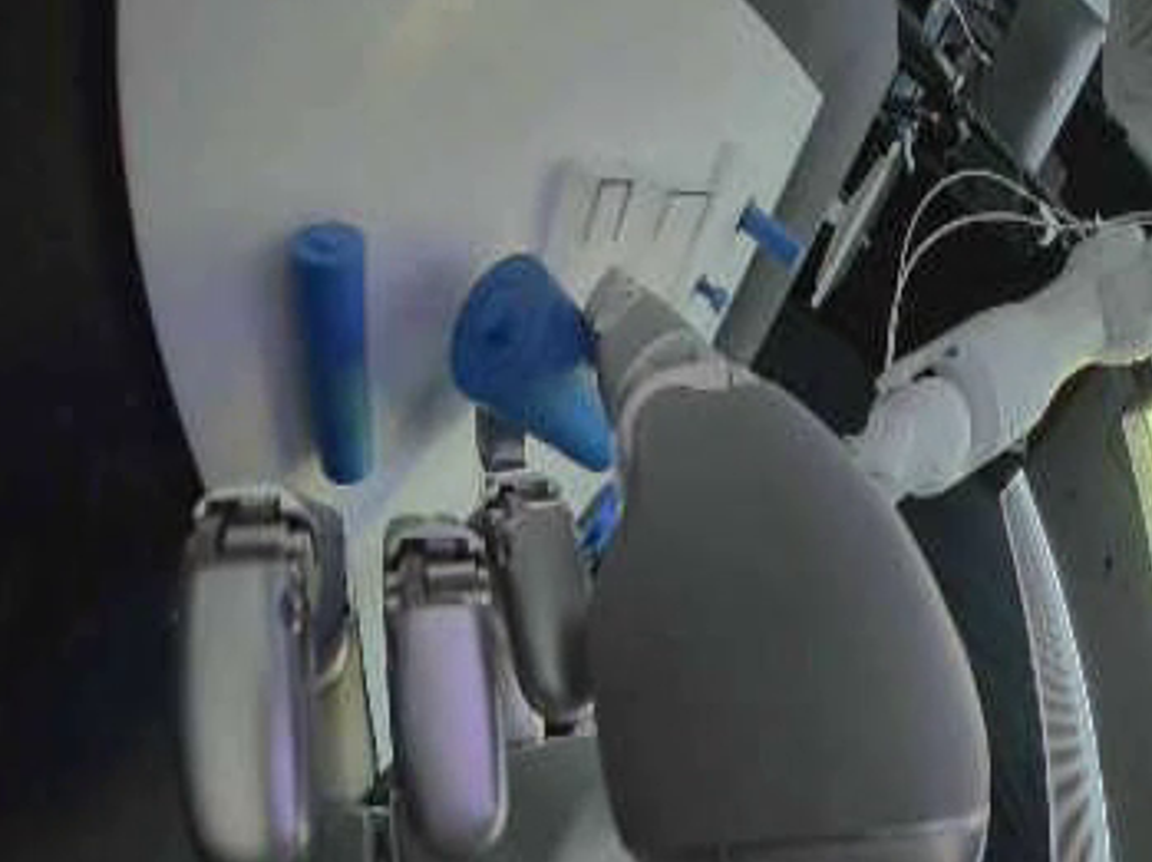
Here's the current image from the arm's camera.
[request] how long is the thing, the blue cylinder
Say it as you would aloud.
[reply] Five centimetres.
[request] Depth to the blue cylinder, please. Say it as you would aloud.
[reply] Seven centimetres.
